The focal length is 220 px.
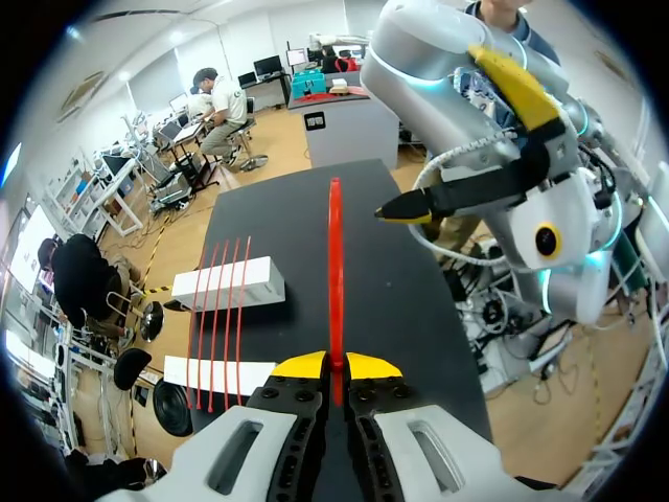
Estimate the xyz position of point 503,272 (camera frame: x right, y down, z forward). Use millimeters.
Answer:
(865, 71, 936)

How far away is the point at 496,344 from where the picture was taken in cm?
91.8

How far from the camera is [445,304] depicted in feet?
1.561

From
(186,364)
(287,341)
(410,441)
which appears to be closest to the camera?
(410,441)

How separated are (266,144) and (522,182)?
3.200 metres

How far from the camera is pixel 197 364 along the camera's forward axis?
13.20 inches

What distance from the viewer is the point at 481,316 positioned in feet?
3.410

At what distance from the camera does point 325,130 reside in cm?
156.8

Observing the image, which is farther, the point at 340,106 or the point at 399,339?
the point at 340,106

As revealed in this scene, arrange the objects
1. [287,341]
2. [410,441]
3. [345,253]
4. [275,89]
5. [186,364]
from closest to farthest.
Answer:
[410,441] → [186,364] → [287,341] → [345,253] → [275,89]

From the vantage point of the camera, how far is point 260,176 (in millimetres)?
2226

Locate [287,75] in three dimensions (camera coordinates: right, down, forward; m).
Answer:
(-0.955, -3.402, 2.982)

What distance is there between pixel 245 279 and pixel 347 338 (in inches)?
9.92

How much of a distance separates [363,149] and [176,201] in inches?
88.56

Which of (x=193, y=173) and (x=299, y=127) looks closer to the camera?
(x=193, y=173)

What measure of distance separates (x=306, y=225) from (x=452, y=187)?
534 mm

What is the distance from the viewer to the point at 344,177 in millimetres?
771

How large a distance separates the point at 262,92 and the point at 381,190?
14.840 feet

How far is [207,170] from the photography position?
2468 mm

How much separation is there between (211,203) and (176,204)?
1.993ft

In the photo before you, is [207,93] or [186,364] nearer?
[186,364]

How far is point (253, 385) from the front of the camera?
1.032ft

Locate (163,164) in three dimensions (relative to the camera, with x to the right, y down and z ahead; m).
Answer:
(-2.228, -1.195, 1.952)
